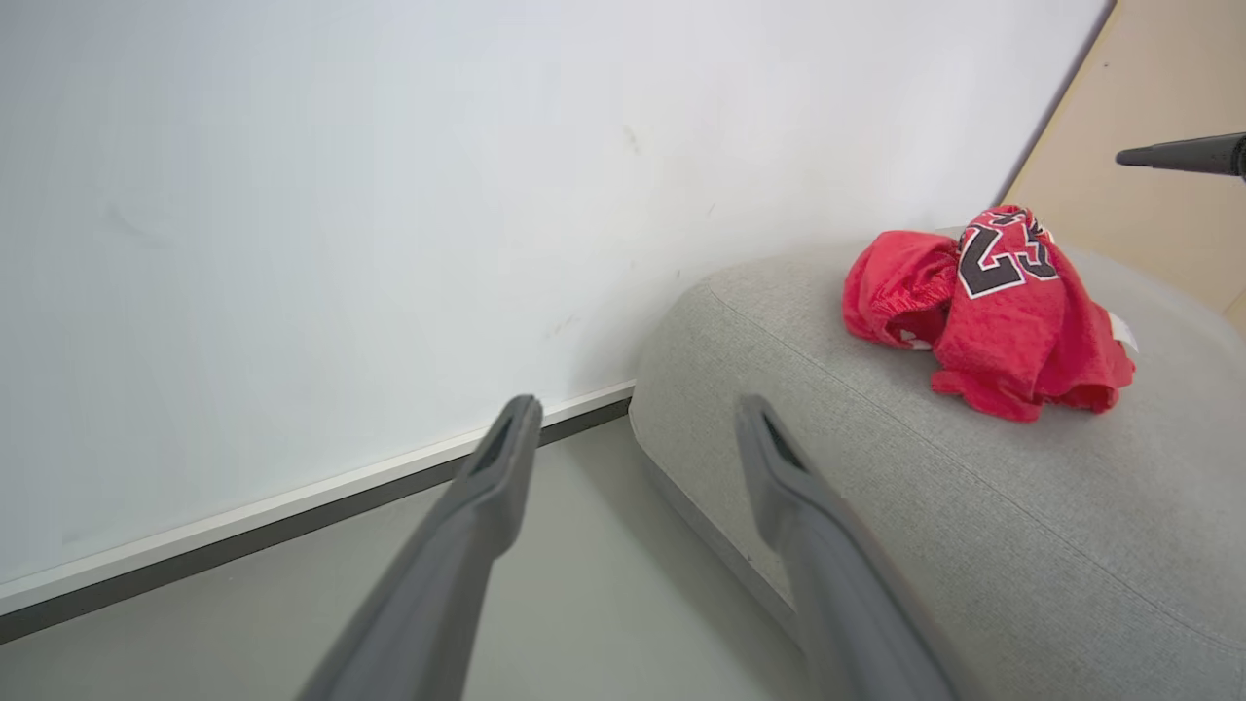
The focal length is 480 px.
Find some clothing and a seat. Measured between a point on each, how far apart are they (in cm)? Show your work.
Clothing: at (982, 311), depth ≈ 36.1 cm
Seat: at (972, 526), depth ≈ 33.5 cm
Difference across the image ≈ 15.9 cm
Depth difference = 36.1 − 33.5 = 2.6 cm
Distance = √(difference across the image² + depth difference²) = √(15.9² + 2.6²) = 16.1 cm
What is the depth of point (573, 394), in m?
0.699
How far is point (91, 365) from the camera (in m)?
0.324
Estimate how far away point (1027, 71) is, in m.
1.019
